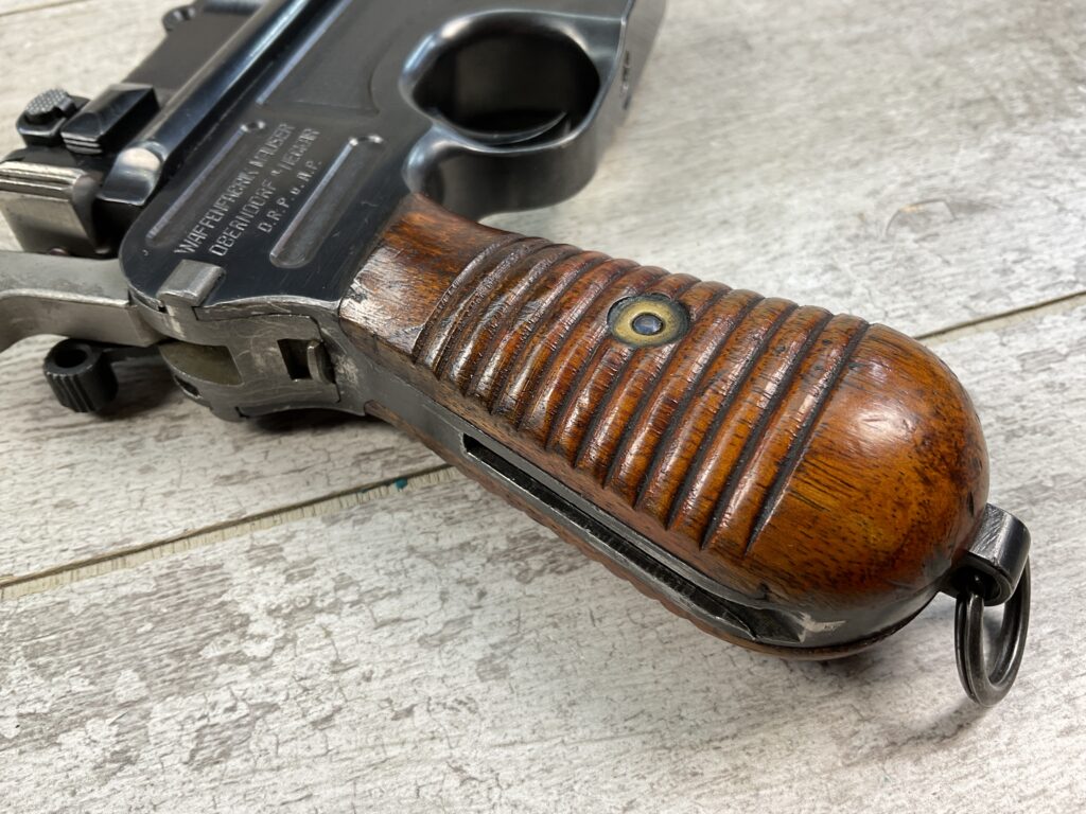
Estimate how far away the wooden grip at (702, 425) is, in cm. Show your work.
Opposite edges: (340, 320), (987, 501)
Real span ≈ 9.6 cm
Span in pixels = √((987 − 340)² + (501 − 320)²) = 672 px
Focal length ≈ 910 px
Depth = focal length × real span ÷ span in pixels = 910 × 9.6 ÷ 672 = 13.0 cm
